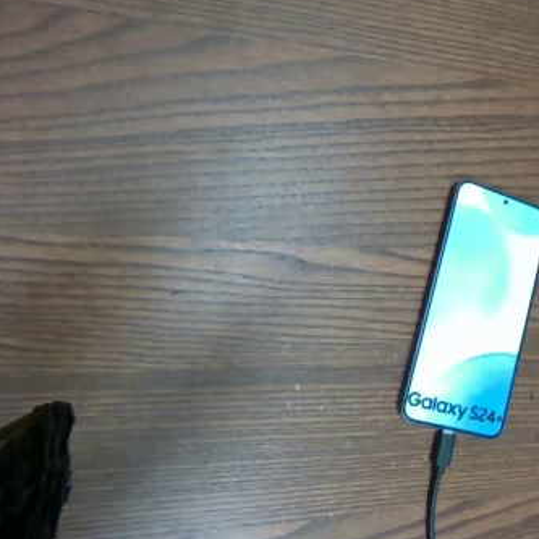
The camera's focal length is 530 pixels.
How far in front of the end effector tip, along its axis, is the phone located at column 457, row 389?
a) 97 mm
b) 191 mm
b

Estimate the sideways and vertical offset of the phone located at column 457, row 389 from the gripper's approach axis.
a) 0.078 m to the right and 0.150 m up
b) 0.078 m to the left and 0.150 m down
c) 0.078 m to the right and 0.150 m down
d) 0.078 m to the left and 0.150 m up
c

